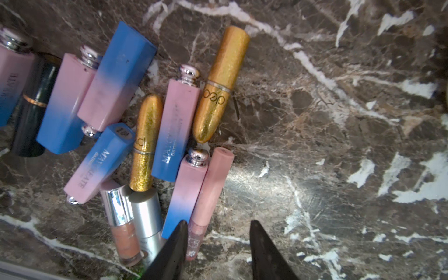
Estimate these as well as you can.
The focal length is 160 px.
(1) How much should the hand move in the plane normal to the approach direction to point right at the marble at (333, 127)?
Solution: 8.9 cm right / 4.1 cm up
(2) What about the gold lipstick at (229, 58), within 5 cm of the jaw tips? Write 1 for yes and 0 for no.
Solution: 0
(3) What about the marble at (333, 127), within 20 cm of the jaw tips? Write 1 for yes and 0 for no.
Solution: 1
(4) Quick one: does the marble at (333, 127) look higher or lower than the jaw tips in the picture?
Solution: higher
